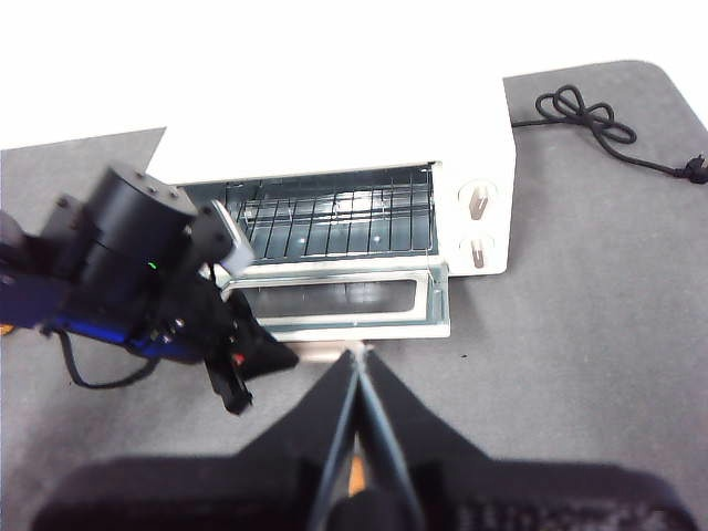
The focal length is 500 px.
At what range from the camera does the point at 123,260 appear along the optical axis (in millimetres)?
333

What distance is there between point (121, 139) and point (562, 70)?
0.773 metres

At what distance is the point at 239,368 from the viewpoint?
1.385 ft

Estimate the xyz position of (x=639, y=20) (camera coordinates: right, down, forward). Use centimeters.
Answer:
(42.8, -37.7, 77.2)

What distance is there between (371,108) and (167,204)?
0.244 metres

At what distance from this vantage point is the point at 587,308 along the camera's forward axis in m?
0.551

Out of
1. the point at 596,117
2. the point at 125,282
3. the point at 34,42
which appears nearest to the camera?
the point at 125,282

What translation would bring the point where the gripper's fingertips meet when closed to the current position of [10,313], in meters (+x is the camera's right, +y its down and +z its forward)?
(-0.213, 0.004, 0.169)

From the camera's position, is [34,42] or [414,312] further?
[34,42]

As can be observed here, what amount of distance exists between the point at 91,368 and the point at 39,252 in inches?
12.99

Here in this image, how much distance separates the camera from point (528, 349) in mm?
532

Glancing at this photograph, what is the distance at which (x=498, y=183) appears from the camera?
0.458 m

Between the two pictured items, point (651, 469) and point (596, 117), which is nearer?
point (651, 469)

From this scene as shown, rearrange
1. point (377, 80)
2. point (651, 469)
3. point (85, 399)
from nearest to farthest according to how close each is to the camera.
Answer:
point (651, 469), point (377, 80), point (85, 399)

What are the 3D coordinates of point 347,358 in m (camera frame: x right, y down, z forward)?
(-0.004, 0.023, 0.120)

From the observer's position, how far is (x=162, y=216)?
0.332 meters

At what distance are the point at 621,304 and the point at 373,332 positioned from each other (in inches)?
10.79

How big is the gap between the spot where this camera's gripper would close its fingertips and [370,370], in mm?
19

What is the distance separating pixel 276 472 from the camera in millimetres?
56

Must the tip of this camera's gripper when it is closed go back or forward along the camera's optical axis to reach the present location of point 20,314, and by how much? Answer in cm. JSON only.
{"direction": "forward", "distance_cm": 17.3}

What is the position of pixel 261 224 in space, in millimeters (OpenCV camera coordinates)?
(-134, -53, 658)

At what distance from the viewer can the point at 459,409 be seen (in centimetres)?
50.1

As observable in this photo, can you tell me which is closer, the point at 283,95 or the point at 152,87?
the point at 283,95

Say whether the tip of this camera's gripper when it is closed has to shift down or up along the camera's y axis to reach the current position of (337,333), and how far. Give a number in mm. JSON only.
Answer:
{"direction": "down", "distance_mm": 48}

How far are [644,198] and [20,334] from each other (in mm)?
817

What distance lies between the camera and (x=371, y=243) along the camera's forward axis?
608 mm

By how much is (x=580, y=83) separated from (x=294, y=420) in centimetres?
86.1
